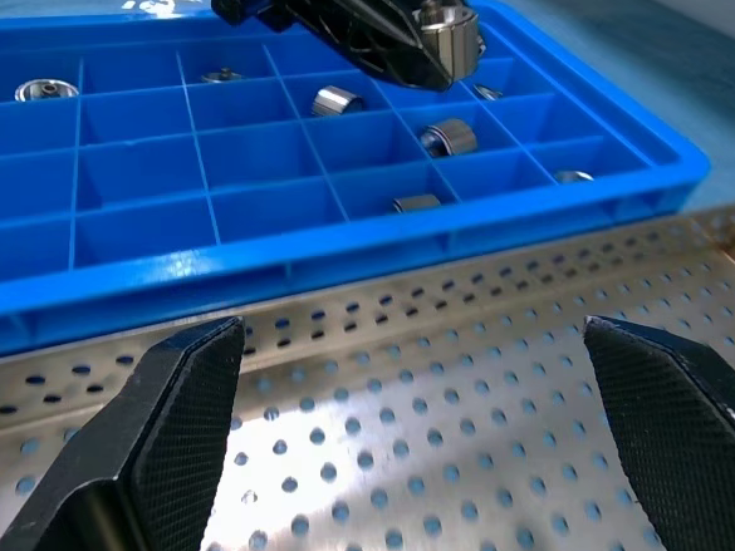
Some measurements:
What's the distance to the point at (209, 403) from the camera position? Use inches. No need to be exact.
3 in.

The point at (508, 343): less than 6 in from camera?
No.

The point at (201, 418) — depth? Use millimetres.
77 mm.

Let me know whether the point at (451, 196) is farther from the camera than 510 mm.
No.

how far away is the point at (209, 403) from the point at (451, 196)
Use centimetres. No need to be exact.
18 cm.

